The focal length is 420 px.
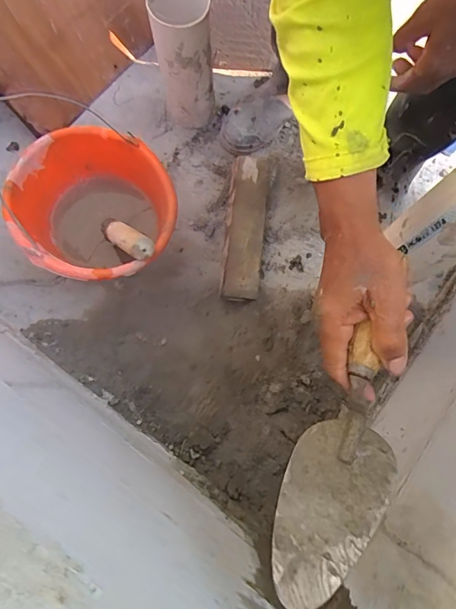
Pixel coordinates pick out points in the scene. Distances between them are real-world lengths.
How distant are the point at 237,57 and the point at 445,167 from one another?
1.530ft

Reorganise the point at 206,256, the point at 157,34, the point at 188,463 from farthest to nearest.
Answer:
the point at 206,256
the point at 188,463
the point at 157,34

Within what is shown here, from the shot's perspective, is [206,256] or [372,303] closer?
[372,303]

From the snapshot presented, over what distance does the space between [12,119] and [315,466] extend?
2.635 ft

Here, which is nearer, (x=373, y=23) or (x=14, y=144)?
(x=373, y=23)

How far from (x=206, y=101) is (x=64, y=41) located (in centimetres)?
26.5

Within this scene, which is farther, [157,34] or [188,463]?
[188,463]

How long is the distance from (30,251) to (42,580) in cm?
43.9

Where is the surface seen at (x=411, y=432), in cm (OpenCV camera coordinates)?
(22.1, 15.2, 51.5)

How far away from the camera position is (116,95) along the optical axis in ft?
2.62

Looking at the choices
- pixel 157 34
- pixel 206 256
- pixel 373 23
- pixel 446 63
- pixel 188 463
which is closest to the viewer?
pixel 373 23

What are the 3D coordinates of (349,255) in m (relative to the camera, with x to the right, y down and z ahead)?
(0.094, -0.038, 0.320)

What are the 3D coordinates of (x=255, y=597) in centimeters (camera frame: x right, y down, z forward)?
(2.6, 27.6, 41.8)

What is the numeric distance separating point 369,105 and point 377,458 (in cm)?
26.8

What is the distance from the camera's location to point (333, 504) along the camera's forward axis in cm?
31.2

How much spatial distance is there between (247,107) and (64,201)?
37.5 centimetres

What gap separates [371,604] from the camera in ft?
1.23

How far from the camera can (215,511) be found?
59.8cm

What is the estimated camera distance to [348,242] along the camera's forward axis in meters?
0.32

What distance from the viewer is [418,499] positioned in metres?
0.41

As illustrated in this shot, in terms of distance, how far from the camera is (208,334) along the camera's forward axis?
2.359 feet

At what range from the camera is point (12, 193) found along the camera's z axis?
1.997 ft

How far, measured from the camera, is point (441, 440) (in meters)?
0.45
